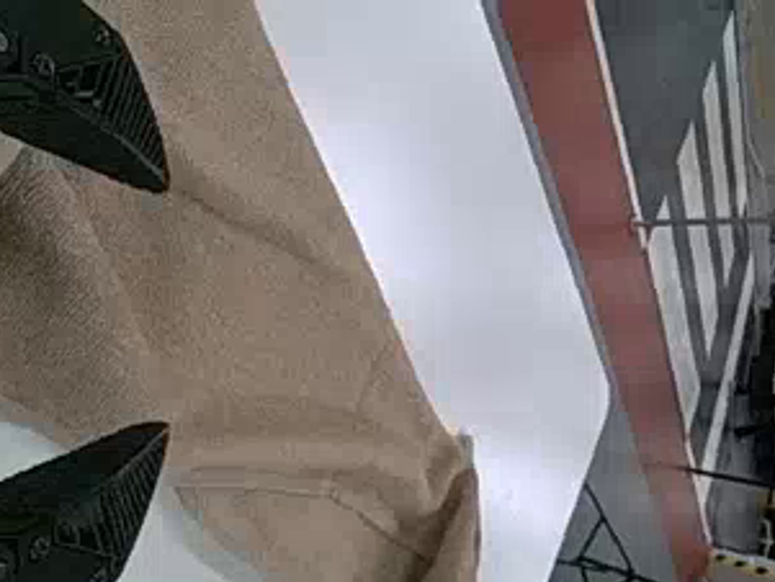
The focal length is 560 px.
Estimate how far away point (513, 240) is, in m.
0.552
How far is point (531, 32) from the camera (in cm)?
227.5
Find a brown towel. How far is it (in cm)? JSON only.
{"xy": [122, 305], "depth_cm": 25.5}
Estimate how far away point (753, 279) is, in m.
7.002
